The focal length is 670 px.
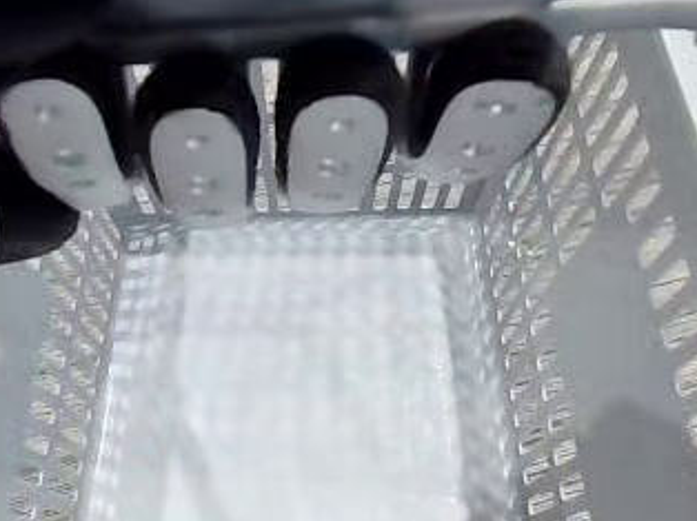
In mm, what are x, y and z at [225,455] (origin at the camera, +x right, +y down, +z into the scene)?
(-61, 98, 338)

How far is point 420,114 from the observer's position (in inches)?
3.32

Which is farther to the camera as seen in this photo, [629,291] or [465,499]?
[465,499]

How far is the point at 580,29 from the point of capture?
79 millimetres

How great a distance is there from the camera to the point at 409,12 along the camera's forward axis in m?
0.07

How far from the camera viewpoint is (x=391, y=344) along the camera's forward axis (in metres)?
0.38

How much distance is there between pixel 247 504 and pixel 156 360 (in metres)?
0.09

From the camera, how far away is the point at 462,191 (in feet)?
1.31

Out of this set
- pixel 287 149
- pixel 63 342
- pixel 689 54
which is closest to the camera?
pixel 287 149

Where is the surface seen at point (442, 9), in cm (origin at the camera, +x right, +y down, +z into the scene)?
(1.0, -2.7, 7.5)

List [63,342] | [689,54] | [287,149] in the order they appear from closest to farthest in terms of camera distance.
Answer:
[287,149]
[689,54]
[63,342]

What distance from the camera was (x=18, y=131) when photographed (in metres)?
0.07

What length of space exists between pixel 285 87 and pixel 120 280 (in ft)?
1.09

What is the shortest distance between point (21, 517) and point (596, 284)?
23.4 cm

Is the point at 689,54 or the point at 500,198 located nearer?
the point at 689,54

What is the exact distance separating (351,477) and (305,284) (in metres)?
0.11

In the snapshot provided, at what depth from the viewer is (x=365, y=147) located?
0.273ft

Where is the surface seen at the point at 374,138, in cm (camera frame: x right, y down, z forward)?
(0.3, -1.5, 8.2)

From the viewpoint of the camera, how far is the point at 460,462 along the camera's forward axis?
0.34 m

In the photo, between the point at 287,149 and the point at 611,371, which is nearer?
the point at 287,149

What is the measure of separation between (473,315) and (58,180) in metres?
0.32

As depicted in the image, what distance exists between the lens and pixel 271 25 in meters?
0.07

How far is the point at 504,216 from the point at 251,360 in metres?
0.15
